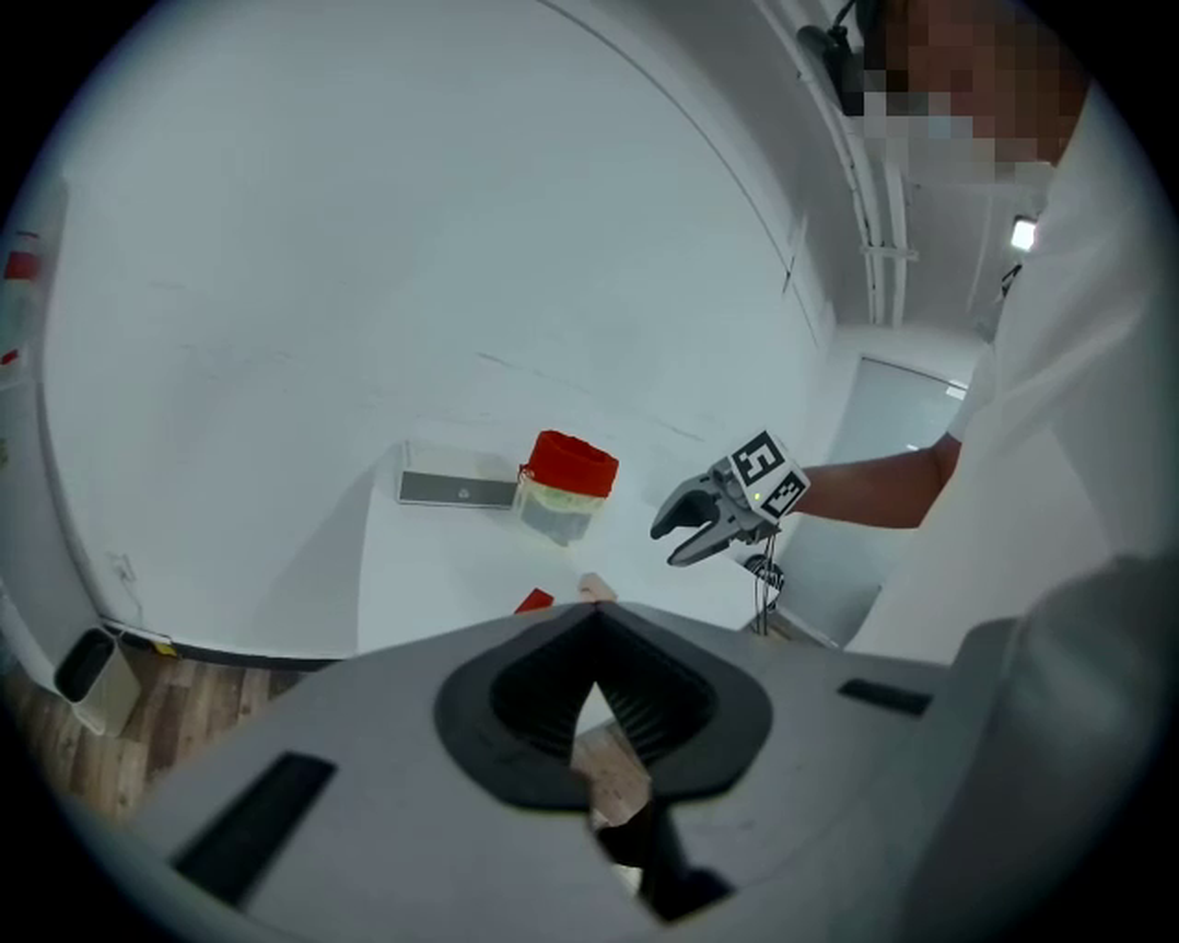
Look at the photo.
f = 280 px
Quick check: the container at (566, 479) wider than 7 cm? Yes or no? yes
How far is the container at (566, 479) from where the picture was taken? 50.0 cm from the camera.
